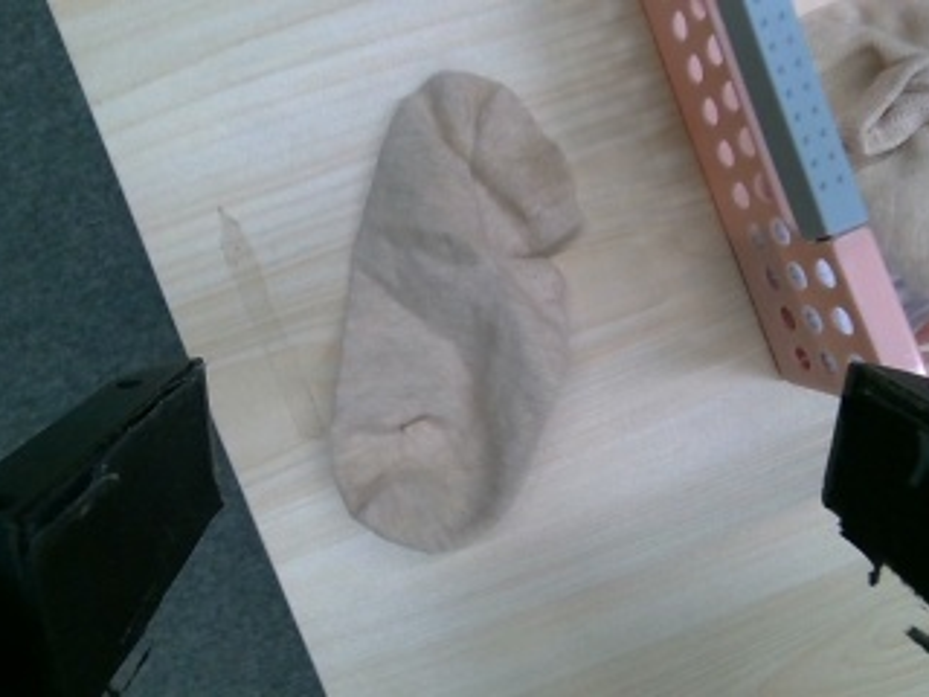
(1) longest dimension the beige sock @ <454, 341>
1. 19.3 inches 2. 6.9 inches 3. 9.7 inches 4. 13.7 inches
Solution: 2.
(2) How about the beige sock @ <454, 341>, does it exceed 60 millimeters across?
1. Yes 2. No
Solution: 1.
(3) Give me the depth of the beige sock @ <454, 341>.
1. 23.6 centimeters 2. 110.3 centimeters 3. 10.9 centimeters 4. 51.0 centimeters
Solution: 1.
